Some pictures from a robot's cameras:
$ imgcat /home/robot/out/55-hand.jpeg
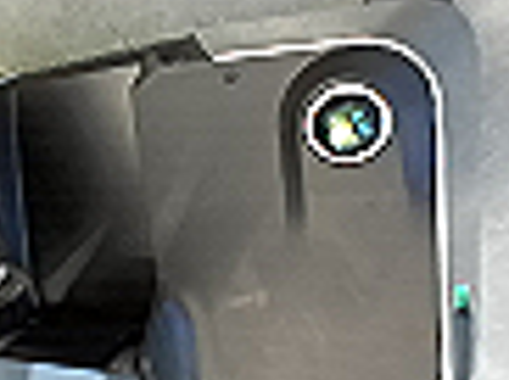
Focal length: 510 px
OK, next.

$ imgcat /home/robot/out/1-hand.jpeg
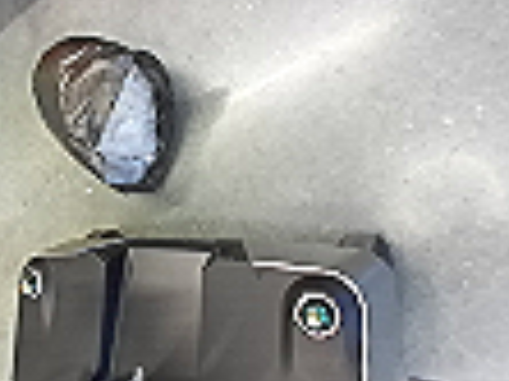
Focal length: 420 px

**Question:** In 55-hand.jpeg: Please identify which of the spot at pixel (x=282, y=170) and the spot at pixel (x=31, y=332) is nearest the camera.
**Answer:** The spot at pixel (x=282, y=170) sits closer.

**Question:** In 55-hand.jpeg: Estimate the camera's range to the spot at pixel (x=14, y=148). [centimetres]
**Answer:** Somewhere near 51.9cm.

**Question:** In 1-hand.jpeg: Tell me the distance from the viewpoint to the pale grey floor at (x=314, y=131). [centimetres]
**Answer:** I'd estimate 81.8cm.

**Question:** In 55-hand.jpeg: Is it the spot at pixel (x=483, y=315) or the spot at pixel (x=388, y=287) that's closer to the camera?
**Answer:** The spot at pixel (x=388, y=287) sits closer.

